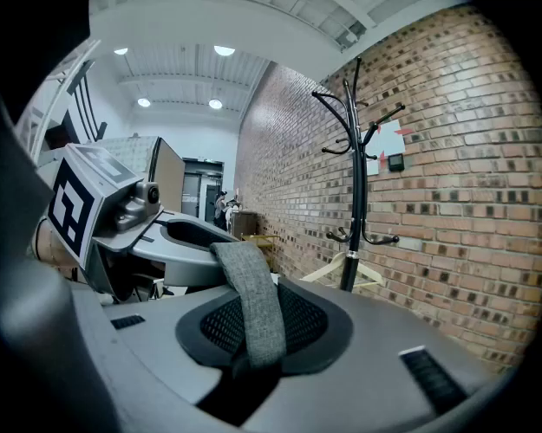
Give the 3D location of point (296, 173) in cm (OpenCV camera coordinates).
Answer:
(27.6, -47.2, 138.4)

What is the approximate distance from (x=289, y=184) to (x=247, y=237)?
0.893m

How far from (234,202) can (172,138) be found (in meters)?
4.000

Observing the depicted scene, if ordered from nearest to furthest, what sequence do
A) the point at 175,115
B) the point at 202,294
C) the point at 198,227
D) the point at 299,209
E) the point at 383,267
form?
the point at 202,294, the point at 198,227, the point at 383,267, the point at 299,209, the point at 175,115

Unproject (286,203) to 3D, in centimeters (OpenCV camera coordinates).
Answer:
(18.5, -15.0, 154.3)

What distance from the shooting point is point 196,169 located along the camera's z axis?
15.532ft

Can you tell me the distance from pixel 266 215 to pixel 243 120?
15.949 feet

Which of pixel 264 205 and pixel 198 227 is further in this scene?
pixel 264 205

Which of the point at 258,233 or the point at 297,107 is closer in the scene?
the point at 297,107

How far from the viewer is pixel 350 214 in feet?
2.622

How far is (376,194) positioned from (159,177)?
1893 mm

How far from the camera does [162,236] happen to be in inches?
3.76

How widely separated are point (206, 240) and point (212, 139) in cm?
598.7

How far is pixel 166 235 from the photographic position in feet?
0.324

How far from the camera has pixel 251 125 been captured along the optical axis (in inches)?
130.76

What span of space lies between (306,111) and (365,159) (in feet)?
4.114

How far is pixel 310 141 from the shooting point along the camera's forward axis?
3.796 feet

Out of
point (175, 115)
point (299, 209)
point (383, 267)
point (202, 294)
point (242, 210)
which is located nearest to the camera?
point (202, 294)

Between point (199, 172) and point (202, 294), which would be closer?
point (202, 294)

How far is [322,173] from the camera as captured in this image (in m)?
1.040

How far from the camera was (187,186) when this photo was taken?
15.497 feet

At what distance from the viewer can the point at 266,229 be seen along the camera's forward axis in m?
2.031

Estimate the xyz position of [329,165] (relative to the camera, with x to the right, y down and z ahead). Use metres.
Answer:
(0.471, -0.412, 0.971)
